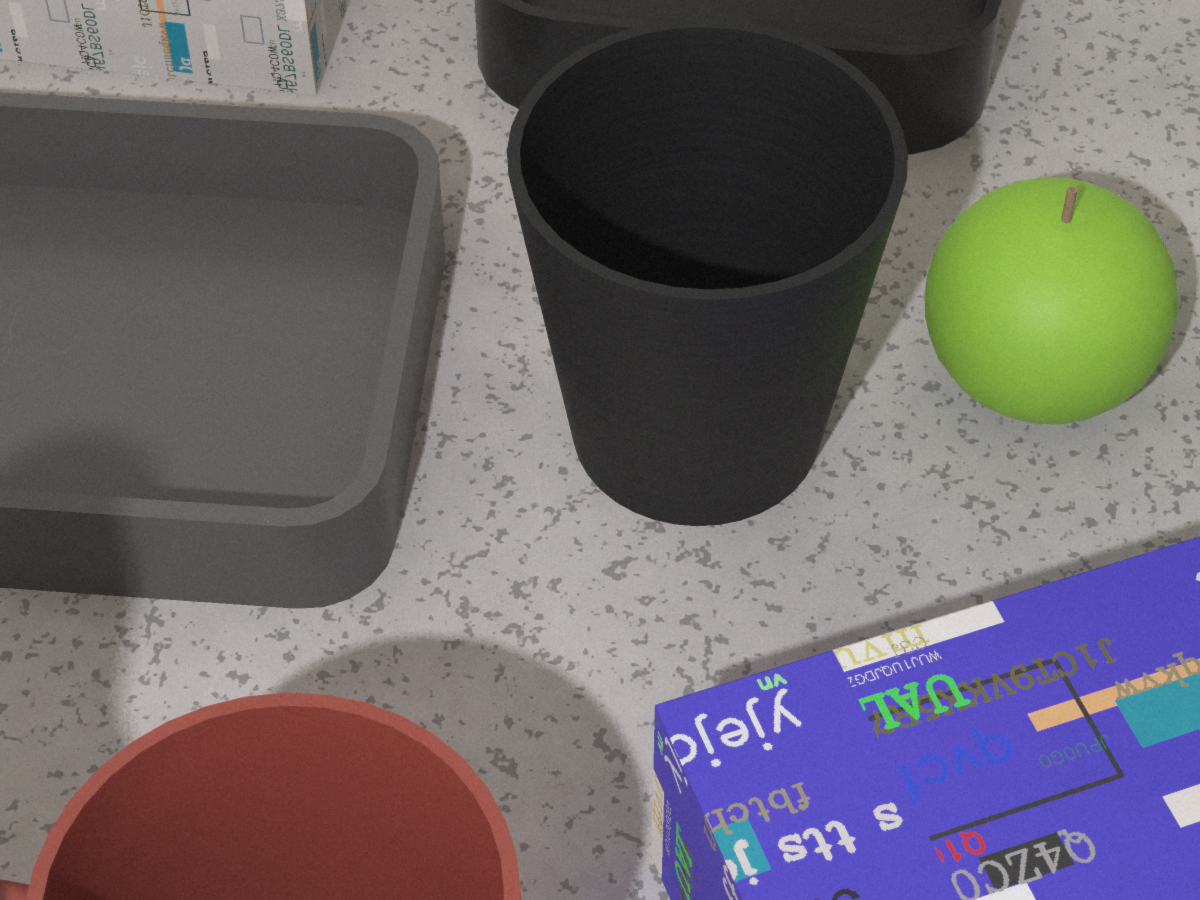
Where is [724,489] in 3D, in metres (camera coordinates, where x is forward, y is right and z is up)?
(0.611, 0.030, -0.010)

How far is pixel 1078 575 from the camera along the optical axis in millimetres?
537

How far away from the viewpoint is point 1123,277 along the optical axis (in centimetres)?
60.6

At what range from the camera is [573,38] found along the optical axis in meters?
0.694

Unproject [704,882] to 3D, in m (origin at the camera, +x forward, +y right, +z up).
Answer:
(0.518, 0.022, -0.090)

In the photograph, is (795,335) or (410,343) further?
(410,343)

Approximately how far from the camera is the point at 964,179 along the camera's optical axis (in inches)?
27.66

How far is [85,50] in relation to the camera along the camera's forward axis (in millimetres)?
726

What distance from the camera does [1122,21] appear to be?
74.4cm

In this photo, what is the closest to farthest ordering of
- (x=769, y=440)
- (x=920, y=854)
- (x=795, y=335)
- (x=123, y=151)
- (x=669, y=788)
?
(x=920, y=854) < (x=669, y=788) < (x=795, y=335) < (x=769, y=440) < (x=123, y=151)

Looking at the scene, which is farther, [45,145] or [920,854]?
[45,145]

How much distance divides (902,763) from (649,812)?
8.5cm

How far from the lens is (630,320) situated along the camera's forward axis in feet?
1.818

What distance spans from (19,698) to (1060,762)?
24.7 centimetres

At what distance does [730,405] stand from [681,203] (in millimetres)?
75

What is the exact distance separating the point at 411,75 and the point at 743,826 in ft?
1.012

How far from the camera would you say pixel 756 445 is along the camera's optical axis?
23.49 inches
